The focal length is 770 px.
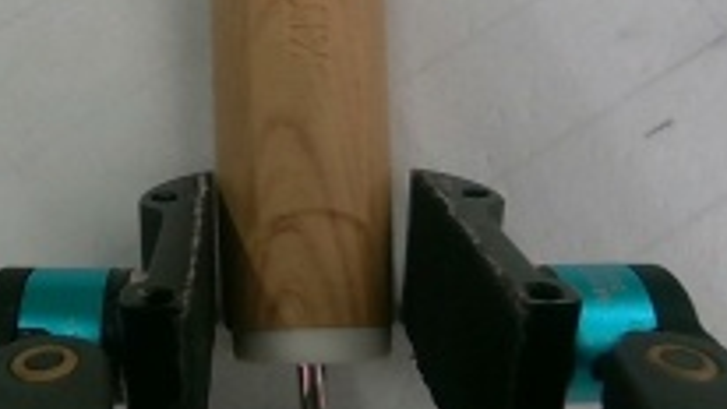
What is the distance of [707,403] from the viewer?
66 millimetres

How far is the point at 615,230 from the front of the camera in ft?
0.39

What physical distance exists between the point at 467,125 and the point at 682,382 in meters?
0.06

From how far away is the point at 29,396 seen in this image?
0.06 metres

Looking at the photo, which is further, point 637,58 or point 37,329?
point 637,58

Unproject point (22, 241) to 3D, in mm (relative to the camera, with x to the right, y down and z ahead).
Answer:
(-49, 5, 105)

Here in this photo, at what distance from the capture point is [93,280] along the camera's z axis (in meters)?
0.07

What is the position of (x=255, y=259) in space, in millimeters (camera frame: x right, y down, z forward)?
(-12, 6, 85)

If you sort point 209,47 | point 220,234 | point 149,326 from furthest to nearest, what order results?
1. point 209,47
2. point 220,234
3. point 149,326

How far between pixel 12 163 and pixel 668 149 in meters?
0.10

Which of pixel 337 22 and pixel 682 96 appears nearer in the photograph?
pixel 337 22

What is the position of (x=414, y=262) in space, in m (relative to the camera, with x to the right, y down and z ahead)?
(0.006, 0.007, 0.094)

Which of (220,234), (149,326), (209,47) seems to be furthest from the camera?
(209,47)

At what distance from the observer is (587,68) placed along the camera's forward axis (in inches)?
4.71

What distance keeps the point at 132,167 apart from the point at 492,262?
0.188ft

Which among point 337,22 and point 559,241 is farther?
point 559,241

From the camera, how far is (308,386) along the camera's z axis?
0.09 meters

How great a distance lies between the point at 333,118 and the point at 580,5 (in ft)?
0.17

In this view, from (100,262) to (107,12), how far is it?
3.8 cm

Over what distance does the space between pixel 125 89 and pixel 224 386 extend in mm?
46

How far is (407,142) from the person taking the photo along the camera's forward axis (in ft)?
0.38

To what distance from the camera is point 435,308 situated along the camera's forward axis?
0.289 feet

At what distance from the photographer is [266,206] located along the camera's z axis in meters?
0.09
